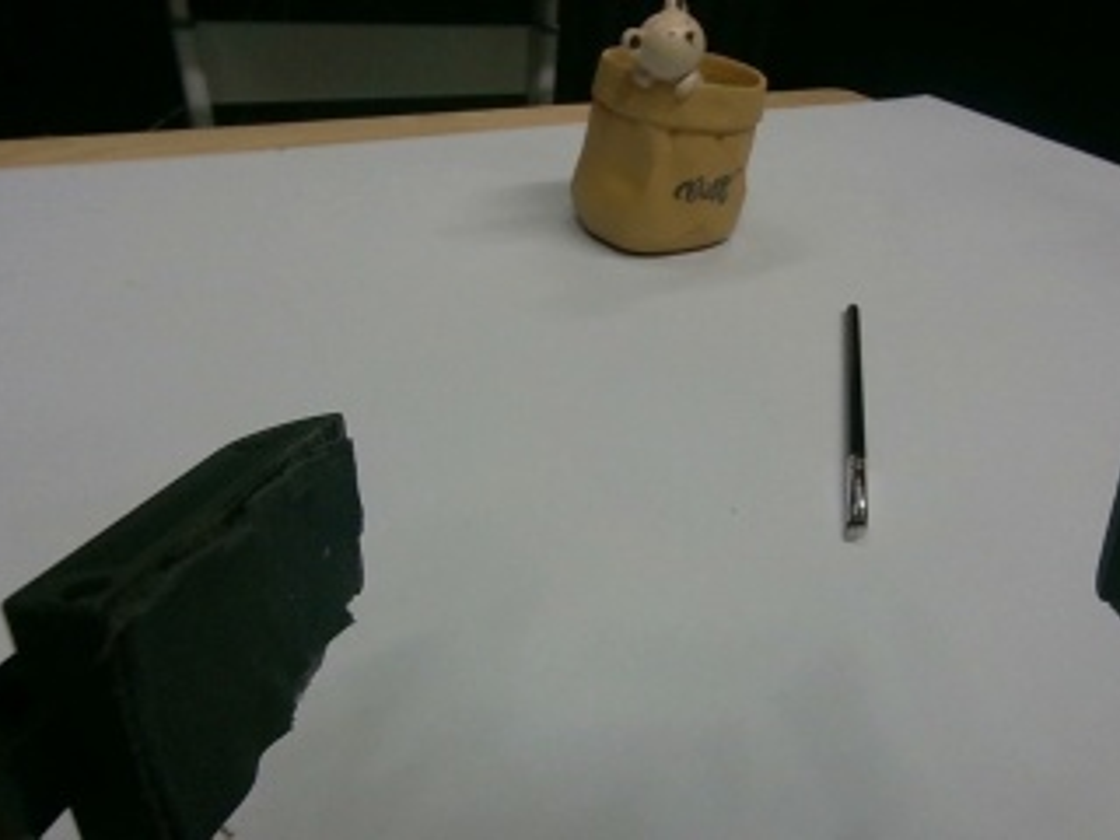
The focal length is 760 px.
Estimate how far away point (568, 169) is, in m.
0.43
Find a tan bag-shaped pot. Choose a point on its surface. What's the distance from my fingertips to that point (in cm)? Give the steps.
Where the fingertips would meet: at (722, 471), depth ≈ 11.4 cm
Tan bag-shaped pot: at (666, 152), depth ≈ 32.8 cm
Ahead = object depth - fingertip depth = 32.8 - 11.4 = 21.4 cm
Right of the fingertips ≈ -0.6 cm
Down from the fingertips ≈ -12.3 cm
Straight-line distance = sqrt(ahead^2 + right^2 + down^2) = sqrt(21.4^2 + (-0.6)^2 + (-12.3)^2) = 24.7 cm
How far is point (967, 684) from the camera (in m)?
0.19
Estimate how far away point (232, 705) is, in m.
0.07
